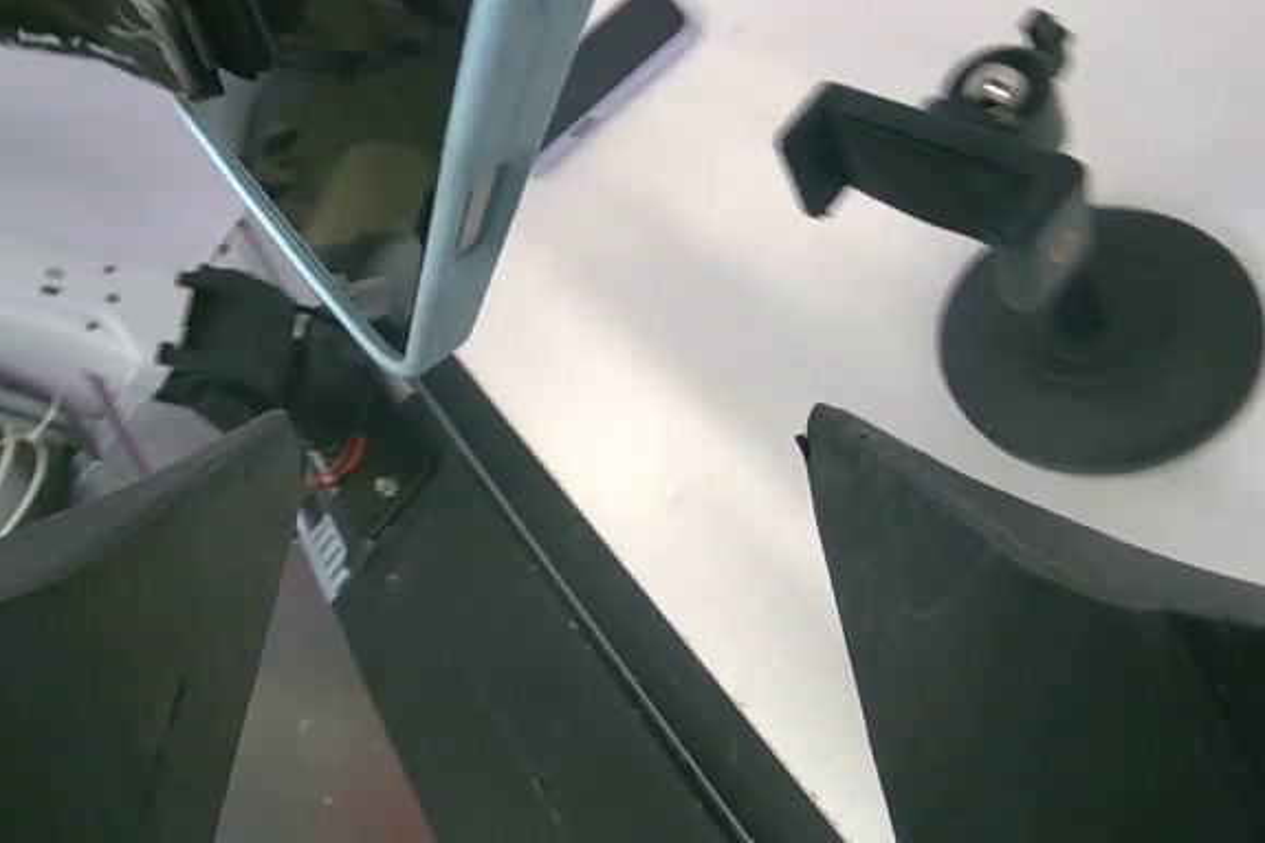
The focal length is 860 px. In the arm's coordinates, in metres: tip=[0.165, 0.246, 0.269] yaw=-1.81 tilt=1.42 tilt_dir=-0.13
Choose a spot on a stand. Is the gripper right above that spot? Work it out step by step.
Stand: pixel (1046, 260)
Going straight down, the gripper lands at: (942, 630)
Error right in the image ≈ 0.077 m
Error up in the image ≈ 0.050 m
Image right, in the arm's axes = (cos(yaw), sin(yaw)) = (cos(-1.81), sin(-1.81)) = (-0.237, -0.972)
Image up, in the arm's axes = (-sin(yaw), cos(yaw)) = (0.972, -0.237)
Move = error right × image right + error up × image up = 0.077 × (-0.237, -0.972) + 0.050 × (0.972, -0.237) = (0.030, -0.087) m
New position = tip + move = (0.165, 0.246) + (0.030, -0.087) = (0.195, 0.159) m
Length of the move = √(0.030² + (-0.087)²) = 0.092 m
Lined up (within 0.02 m)? 0.092 ≥ 0.02, so no
